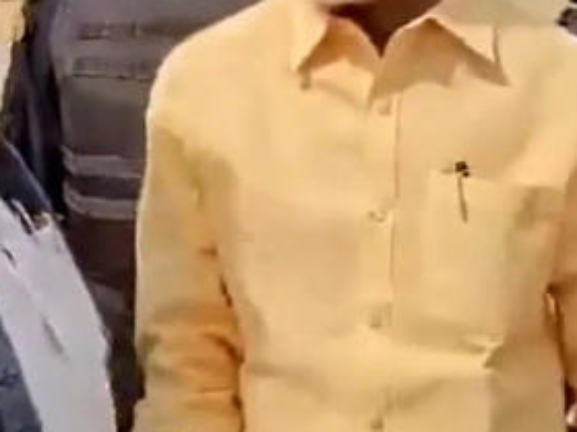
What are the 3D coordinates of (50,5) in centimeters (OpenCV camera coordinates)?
(-30, -27, 238)

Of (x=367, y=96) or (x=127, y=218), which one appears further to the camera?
(x=127, y=218)

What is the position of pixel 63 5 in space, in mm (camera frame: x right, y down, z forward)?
(-282, -265, 2358)

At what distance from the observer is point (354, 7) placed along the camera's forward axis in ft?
5.31

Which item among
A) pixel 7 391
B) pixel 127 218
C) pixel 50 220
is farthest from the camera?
pixel 127 218

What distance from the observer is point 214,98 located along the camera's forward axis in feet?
5.41

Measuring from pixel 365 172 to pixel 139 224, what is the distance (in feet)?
0.77

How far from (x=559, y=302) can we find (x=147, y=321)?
355 mm

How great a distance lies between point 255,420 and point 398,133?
0.28m

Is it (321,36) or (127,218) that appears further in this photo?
(127,218)

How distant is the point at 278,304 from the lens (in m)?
1.62

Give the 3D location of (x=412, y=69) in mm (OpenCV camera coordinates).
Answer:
(104, -124, 1613)

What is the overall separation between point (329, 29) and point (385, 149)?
0.12 meters

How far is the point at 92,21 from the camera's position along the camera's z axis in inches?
91.4

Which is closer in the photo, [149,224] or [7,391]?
[7,391]

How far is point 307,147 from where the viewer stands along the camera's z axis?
1.61 m

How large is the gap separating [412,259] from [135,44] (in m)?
0.79

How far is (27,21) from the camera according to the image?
2.41m

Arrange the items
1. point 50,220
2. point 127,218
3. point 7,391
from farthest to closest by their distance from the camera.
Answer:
point 127,218
point 50,220
point 7,391

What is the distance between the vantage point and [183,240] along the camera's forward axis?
5.43 feet

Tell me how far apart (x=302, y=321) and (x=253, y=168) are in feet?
0.45

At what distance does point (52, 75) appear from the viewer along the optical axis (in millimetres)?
2354

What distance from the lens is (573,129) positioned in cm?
161
